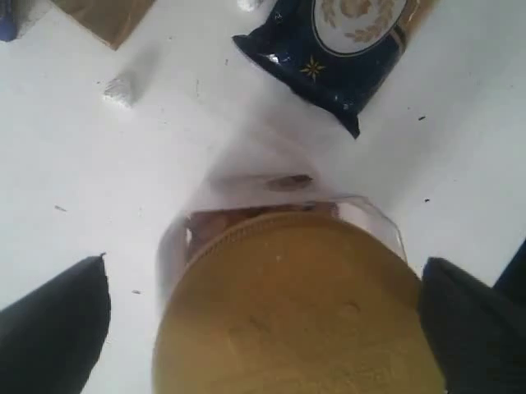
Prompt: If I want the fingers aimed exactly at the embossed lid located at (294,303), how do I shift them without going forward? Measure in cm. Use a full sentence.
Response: Lining up the fingers on the embossed lid located at (294,303) means moving them 0.8cm to the right and 0.3cm down.

